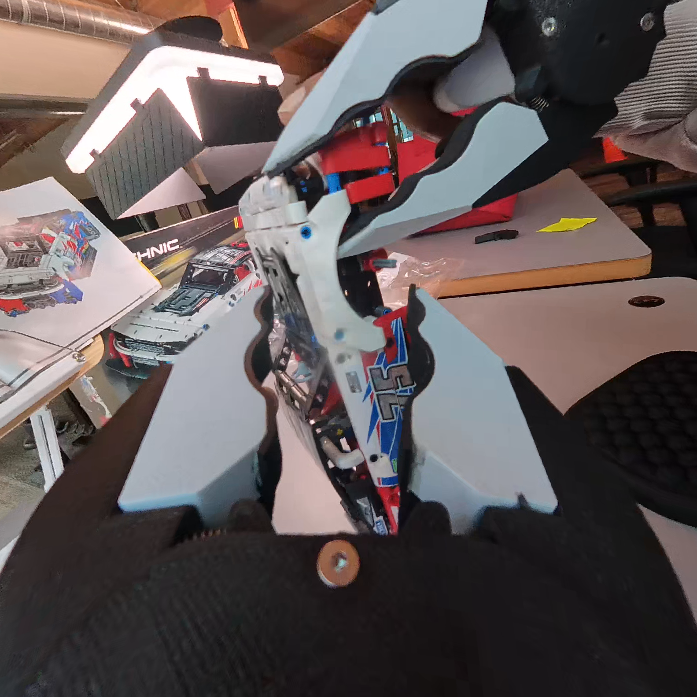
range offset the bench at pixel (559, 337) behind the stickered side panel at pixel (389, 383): 27 centimeters.
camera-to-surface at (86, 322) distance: 41 centimeters.
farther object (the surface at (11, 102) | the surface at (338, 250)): The surface at (11, 102).
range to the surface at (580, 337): 44 centimeters.
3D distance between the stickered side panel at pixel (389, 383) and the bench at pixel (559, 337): 37 centimeters.
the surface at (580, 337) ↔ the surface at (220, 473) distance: 48 centimeters.
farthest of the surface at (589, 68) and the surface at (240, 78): The surface at (240, 78).
